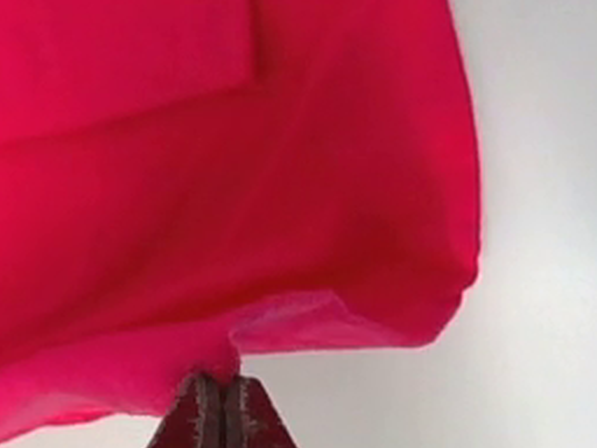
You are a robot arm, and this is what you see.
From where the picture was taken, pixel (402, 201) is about 27 cm away.
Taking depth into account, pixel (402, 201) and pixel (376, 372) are 6 cm apart.
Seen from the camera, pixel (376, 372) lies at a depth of 29 cm.
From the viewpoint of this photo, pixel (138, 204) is 30 cm away.
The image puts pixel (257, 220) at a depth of 28 cm.
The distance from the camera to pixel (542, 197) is 26 cm.
